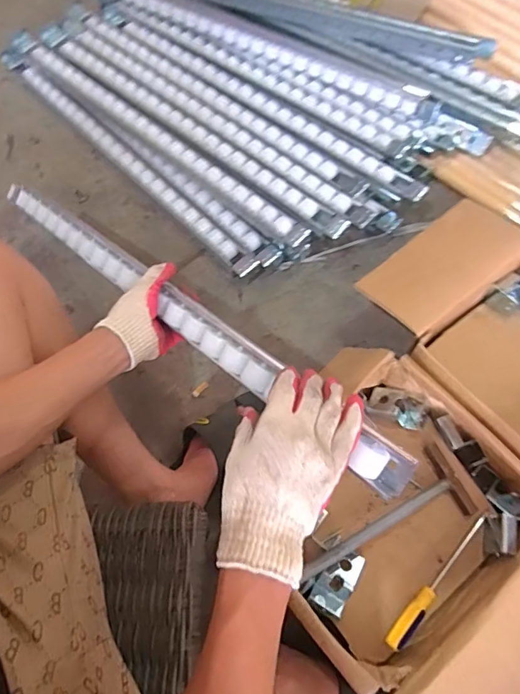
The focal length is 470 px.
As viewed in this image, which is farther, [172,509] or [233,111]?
[233,111]

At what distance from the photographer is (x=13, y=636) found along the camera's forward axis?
1.260ft

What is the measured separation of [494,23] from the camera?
3.461 ft

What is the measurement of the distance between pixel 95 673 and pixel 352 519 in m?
0.372

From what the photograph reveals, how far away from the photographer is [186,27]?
1050 mm

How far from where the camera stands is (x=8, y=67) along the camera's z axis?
1155mm

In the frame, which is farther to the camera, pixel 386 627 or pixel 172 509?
pixel 386 627

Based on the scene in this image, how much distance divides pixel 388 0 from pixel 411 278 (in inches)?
33.65

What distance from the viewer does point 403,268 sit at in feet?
2.445

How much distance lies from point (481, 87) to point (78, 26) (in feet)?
3.111

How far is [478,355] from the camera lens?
767mm

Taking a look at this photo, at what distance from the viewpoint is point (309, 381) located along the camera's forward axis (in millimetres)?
436

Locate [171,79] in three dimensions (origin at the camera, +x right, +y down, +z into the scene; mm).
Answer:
(-194, -589, 1003)

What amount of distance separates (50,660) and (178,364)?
1.622ft

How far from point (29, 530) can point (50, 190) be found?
31.48 inches

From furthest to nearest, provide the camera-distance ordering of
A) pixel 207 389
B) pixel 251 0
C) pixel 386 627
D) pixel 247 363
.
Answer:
pixel 251 0 → pixel 207 389 → pixel 386 627 → pixel 247 363

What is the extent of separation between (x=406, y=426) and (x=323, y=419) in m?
0.346

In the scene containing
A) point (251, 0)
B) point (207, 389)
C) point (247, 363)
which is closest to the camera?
point (247, 363)

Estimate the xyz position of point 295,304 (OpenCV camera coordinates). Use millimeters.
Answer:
(67, -80, 869)

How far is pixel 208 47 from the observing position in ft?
3.423

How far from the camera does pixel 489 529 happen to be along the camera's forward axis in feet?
2.124

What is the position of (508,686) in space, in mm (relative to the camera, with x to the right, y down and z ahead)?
(286, 390, 551)

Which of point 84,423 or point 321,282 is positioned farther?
point 321,282
